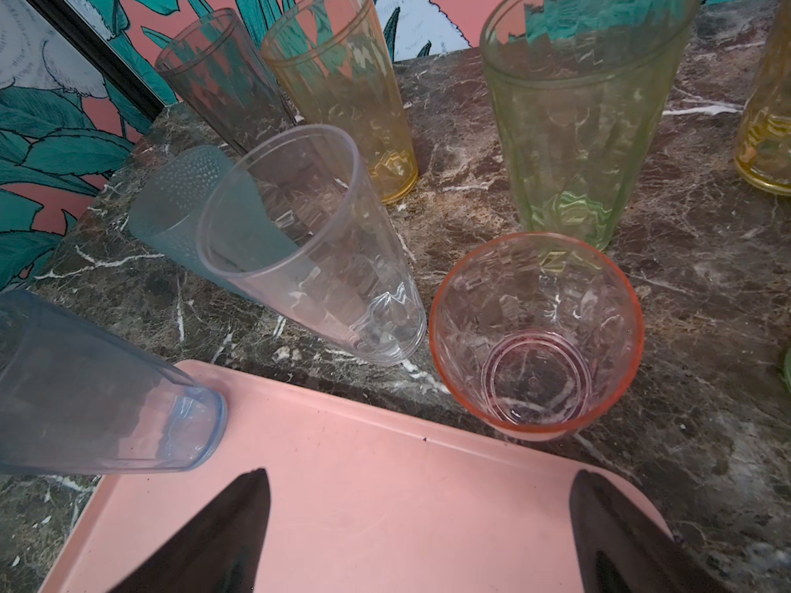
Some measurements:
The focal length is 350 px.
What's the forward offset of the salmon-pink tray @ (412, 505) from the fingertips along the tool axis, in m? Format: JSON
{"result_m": 0.07}

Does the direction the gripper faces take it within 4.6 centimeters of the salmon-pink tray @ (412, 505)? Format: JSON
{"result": false}

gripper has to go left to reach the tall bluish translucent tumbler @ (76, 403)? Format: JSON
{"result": true}

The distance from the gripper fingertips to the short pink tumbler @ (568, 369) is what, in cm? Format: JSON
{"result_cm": 15}

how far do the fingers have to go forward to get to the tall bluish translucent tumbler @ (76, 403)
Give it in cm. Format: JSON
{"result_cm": 8}

